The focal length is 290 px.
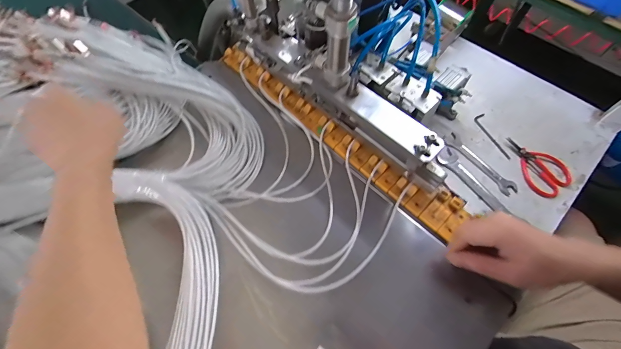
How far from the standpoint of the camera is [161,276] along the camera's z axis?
1.352 ft

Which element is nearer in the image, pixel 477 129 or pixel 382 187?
pixel 382 187

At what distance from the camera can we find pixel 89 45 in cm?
42.4

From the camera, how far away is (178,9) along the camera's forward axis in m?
2.098

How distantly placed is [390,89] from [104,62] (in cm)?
41.2

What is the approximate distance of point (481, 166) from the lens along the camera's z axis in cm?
57.4

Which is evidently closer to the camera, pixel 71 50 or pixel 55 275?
pixel 55 275

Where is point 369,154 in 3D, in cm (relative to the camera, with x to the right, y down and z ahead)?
(8.5, -2.9, 42.5)

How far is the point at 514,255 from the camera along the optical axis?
29.0 cm

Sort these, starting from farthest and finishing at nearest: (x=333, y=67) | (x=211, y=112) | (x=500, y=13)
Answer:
(x=500, y=13) → (x=211, y=112) → (x=333, y=67)

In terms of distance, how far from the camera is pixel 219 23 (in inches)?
22.26

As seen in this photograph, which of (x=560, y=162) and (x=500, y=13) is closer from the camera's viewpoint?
(x=560, y=162)

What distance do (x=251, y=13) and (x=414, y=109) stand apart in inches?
10.68

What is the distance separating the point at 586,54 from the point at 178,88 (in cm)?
227.0

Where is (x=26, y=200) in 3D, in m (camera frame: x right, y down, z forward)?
(-0.377, 0.035, 0.387)

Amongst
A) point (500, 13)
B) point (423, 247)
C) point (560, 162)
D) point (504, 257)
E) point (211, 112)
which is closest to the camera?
point (504, 257)

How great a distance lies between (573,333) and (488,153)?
33.2 centimetres

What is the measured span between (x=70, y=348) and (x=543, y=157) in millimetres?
750

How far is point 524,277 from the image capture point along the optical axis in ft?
0.956

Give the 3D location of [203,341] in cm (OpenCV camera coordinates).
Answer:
(-11.4, 17.8, 30.9)

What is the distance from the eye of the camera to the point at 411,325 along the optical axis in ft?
1.517

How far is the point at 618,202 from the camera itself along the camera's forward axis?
124.4cm

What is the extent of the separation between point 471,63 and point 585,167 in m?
0.350
